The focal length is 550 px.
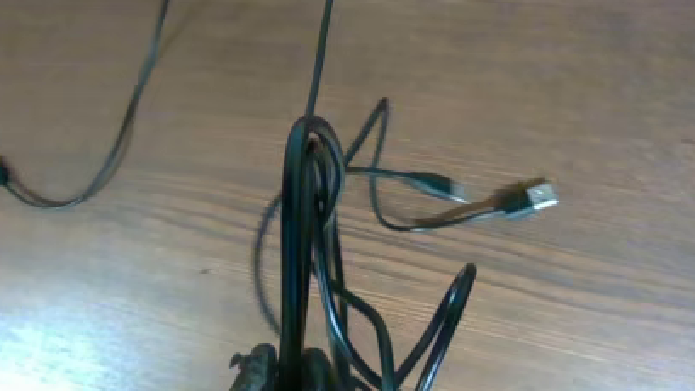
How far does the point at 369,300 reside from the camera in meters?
0.352

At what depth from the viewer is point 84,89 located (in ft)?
1.311

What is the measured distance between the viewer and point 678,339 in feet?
1.028

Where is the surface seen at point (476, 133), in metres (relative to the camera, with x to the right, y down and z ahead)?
(0.076, -0.037, 0.334)

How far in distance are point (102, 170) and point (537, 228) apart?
0.302 metres

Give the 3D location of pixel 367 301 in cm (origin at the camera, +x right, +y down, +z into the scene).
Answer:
(1.2, 6.6, 35.2)

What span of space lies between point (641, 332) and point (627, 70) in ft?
0.470

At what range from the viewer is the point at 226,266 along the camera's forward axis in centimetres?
37.5

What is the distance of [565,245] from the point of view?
32.5 centimetres

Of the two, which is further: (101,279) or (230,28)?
(101,279)

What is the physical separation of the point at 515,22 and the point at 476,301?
16.5cm

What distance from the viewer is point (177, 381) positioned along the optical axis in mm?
386

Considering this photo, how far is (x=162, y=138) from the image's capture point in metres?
0.384

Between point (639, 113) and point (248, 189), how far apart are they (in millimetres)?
236

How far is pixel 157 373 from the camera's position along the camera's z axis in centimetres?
39.0

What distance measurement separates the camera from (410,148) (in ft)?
1.128

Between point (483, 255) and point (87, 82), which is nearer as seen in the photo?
point (483, 255)

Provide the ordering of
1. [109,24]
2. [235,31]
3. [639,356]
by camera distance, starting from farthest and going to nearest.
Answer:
[109,24], [235,31], [639,356]

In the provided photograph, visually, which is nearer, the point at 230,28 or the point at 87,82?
the point at 230,28

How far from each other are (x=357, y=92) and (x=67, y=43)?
0.235 m

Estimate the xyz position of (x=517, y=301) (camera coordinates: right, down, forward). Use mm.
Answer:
(97, 61, 332)

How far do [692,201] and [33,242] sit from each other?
17.48 inches

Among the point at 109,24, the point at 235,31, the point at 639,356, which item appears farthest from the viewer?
the point at 109,24
